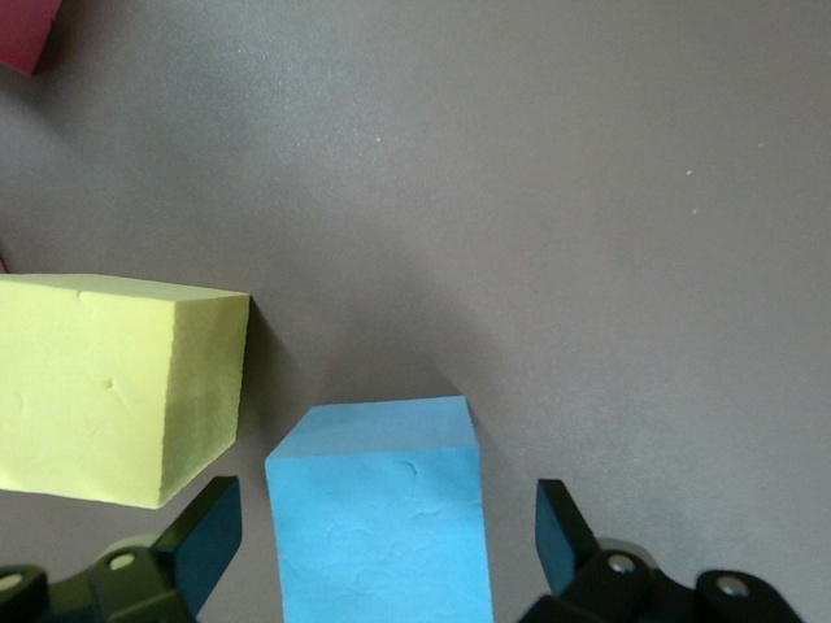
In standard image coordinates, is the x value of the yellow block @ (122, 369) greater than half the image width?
no

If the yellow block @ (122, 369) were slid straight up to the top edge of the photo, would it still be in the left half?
yes

